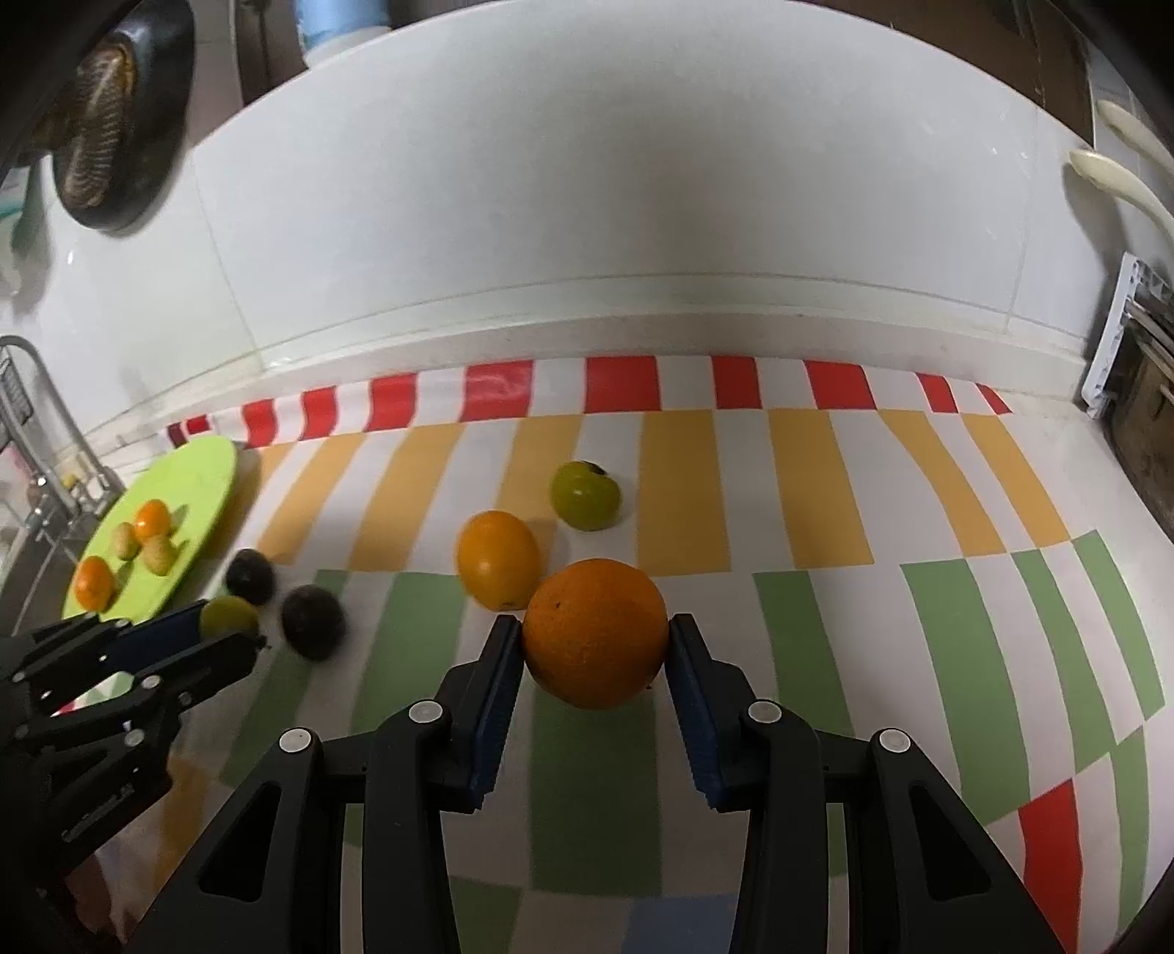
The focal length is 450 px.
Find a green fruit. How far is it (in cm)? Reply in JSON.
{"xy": [585, 494], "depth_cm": 17.6}
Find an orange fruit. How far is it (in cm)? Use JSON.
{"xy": [596, 621], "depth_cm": 10.3}
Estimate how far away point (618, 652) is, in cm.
10.1
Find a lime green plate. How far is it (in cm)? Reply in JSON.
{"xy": [205, 478], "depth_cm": 24.2}
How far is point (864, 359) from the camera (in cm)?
24.5
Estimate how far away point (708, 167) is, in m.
0.189
